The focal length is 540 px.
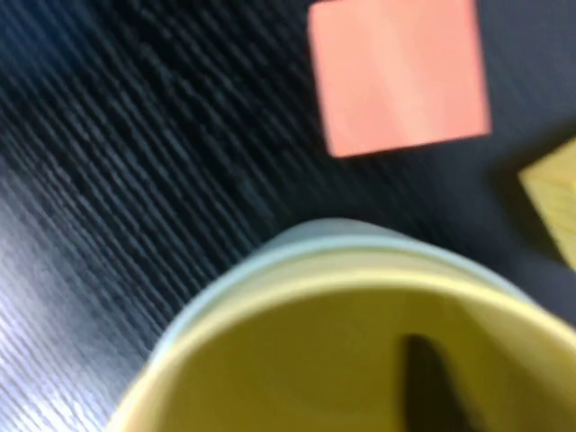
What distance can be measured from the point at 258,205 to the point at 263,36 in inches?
2.07

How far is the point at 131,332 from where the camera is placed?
0.187 m

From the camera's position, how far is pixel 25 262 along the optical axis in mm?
185

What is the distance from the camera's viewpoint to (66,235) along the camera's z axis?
18.2 centimetres

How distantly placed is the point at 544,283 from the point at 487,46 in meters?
0.077

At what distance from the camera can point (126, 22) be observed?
0.555 feet

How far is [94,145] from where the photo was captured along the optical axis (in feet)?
0.579

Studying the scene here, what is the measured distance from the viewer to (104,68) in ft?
0.565

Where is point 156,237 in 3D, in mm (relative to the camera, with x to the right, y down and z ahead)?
(-41, 5, 181)

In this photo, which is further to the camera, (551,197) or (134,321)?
(134,321)

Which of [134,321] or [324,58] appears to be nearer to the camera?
[324,58]

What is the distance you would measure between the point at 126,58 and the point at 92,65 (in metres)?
0.011

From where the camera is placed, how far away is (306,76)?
0.554ft

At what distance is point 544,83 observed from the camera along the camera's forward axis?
0.168 meters

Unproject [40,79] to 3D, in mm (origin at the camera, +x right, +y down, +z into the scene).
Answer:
(-76, -45, 174)

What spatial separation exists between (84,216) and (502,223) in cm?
13.6
